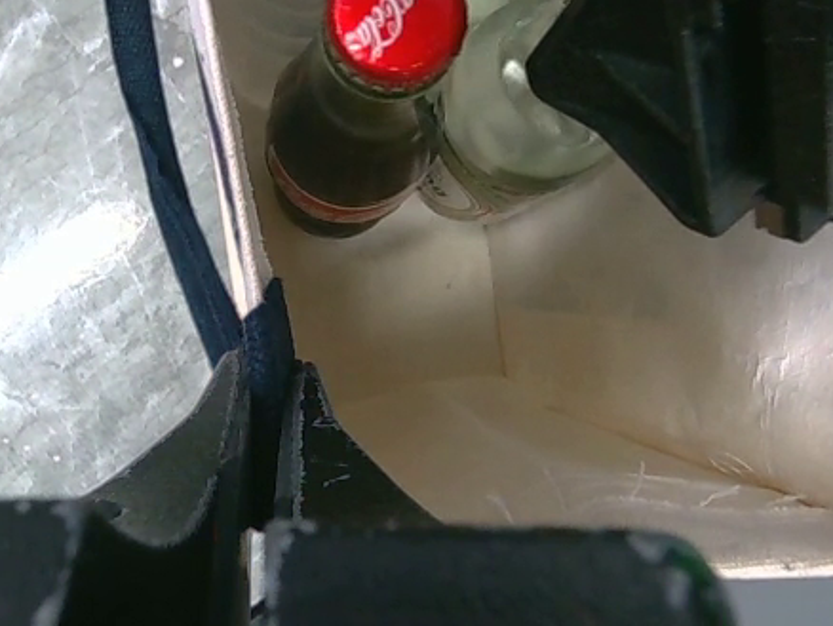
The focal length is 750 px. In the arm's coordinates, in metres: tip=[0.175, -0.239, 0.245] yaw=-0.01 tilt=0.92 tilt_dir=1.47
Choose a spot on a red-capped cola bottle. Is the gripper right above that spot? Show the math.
Red-capped cola bottle: pixel (352, 120)
Spot straight below the gripper: (243, 337)
Gap right in the image ~ 0.020 m
Gap up in the image ~ 0.062 m
Image right, in the arm's axes = (cos(yaw), sin(yaw)) = (cos(-0.01), sin(-0.01)) = (1.000, -0.010)
Image up, in the arm's axes = (-sin(yaw), cos(yaw)) = (0.010, 1.000)
Move = gap right * image right + gap up * image up = 0.020 * (1.000, -0.010) + 0.062 * (0.010, 1.000) = (0.021, 0.062) m
Target = tip + move = (0.175, -0.239) + (0.021, 0.062) = (0.196, -0.177) m
Distance to move = sqrt(0.021**2 + 0.062**2) = 0.065 m
Lined up (within 0.02 m)? 0.065 >= 0.02, so no
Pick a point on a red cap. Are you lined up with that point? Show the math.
Red cap: pixel (398, 10)
Spot straight below the gripper: (243, 337)
Gap right in the image ~ 0.022 m
Gap up in the image ~ 0.073 m
Image right, in the arm's axes = (cos(yaw), sin(yaw)) = (cos(-0.01), sin(-0.01)) = (1.000, -0.010)
Image up, in the arm's axes = (-sin(yaw), cos(yaw)) = (0.010, 1.000)
Move = gap right * image right + gap up * image up = 0.022 * (1.000, -0.010) + 0.073 * (0.010, 1.000) = (0.023, 0.073) m
Target = tip + move = (0.175, -0.239) + (0.023, 0.073) = (0.198, -0.166) m
Distance to move = sqrt(0.023**2 + 0.073**2) = 0.077 m
Lined up (within 0.02 m)? 0.077 >= 0.02, so no
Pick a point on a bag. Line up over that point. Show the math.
Bag: pixel (584, 362)
Spot straight below the gripper: (243, 337)
Gap right in the image ~ 0.132 m
Gap up in the image ~ -0.005 m
Image right, in the arm's axes = (cos(yaw), sin(yaw)) = (cos(-0.01), sin(-0.01)) = (1.000, -0.010)
Image up, in the arm's axes = (-sin(yaw), cos(yaw)) = (0.010, 1.000)
Move = gap right * image right + gap up * image up = 0.132 * (1.000, -0.010) + (-0.005) * (0.010, 1.000) = (0.132, -0.006) m
Target = tip + move = (0.175, -0.239) + (0.132, -0.006) = (0.307, -0.245) m
Distance to move = sqrt(0.132**2 + (-0.006)**2) = 0.132 m
Lined up before the move (within 0.02 m)? 0.132 >= 0.02, so no
